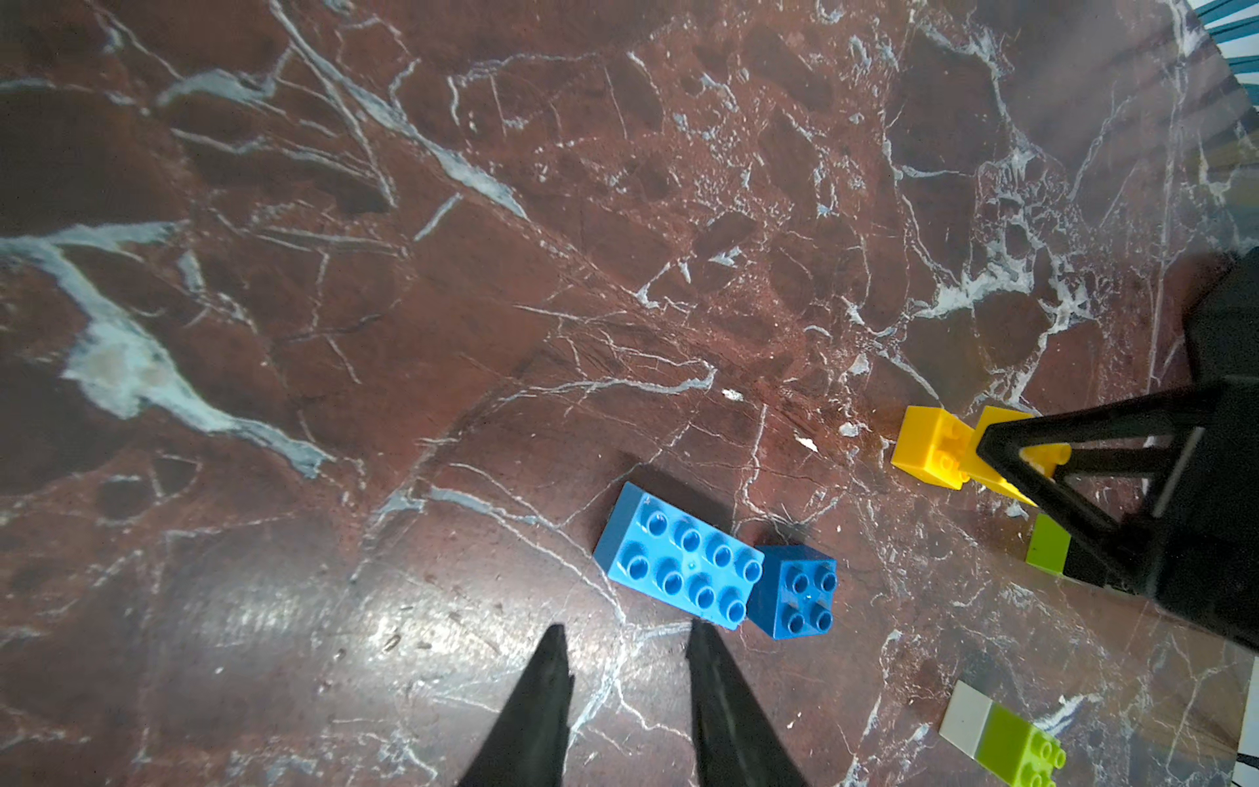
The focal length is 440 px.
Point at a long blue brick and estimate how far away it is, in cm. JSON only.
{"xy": [661, 553], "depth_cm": 16.6}
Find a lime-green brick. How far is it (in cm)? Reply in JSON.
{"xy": [1020, 752], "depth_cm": 23.0}
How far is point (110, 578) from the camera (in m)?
0.123
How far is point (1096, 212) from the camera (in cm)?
30.5
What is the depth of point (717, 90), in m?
0.190
